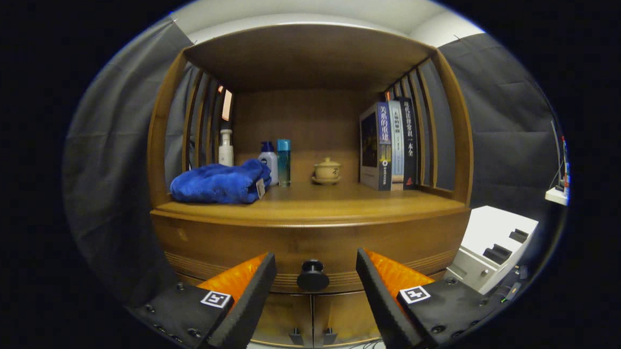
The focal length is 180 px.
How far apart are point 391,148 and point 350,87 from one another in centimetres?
32.9

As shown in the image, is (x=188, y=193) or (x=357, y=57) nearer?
(x=188, y=193)

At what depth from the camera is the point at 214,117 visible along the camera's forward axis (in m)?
0.428

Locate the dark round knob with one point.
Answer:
(313, 274)

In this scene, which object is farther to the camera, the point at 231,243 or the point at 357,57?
the point at 357,57

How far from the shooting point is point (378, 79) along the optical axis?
45.6 centimetres

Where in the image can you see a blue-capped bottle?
[269, 160]

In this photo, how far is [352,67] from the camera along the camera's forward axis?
15.64 inches

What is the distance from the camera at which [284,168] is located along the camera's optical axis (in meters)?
0.498

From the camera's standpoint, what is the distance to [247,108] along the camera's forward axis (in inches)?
22.32

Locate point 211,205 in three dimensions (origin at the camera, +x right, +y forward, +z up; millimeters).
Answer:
(-174, 266, -59)

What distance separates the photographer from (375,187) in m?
0.418

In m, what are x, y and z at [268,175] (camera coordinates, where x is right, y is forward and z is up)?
(-0.099, 0.401, -0.002)

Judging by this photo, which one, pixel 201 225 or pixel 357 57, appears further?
pixel 357 57

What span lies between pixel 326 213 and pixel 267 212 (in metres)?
0.083

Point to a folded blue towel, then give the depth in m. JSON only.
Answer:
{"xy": [218, 184], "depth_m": 0.256}

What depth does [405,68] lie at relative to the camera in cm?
34.6

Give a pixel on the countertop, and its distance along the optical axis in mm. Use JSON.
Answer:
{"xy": [336, 202], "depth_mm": 296}

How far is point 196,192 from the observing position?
9.86 inches

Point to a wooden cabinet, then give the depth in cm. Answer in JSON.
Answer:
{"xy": [309, 235], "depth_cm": 21.2}

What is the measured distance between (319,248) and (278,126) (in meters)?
0.485

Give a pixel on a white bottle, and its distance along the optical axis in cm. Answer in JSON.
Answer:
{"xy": [227, 148], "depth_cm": 46.9}

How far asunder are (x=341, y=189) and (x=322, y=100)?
0.376 m
